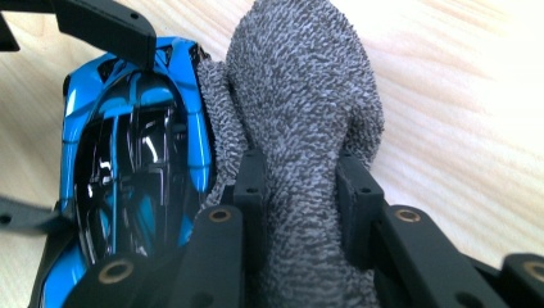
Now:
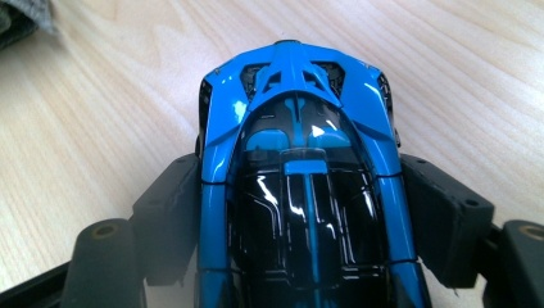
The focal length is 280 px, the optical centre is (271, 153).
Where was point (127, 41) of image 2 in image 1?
[49, 50]
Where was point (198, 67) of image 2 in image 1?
hidden
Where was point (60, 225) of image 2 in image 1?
out of view
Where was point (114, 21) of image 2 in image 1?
[41, 36]
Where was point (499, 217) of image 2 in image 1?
hidden
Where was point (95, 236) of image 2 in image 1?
on the gripper
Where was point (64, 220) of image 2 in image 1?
out of view
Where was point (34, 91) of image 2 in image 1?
out of view
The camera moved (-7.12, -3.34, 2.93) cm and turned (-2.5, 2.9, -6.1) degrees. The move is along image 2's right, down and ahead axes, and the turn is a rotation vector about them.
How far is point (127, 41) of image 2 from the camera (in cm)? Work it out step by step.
Same point in image 1: (49, 50)
Lens distortion: small
Without the rotation = (49, 50) rotated by (2.5, -2.9, 6.1) degrees = (34, 6)
Parallax in x = 34 - 127 = -93 px
Pixels from centre = 34 - 271 = -237 px
Depth = (focal length * move right - pixels from centre * move ahead) / parallax = (280 * (-7.12) - (-237) * 2.93) / (-93) = (-1993.6 - (-694.41)) / (-93) = -1299.19 / (-93) = 14.0 cm
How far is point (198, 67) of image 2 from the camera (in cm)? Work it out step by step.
Same point in image 1: hidden, so can't triangulate
Depth by eye: about 13.1 cm
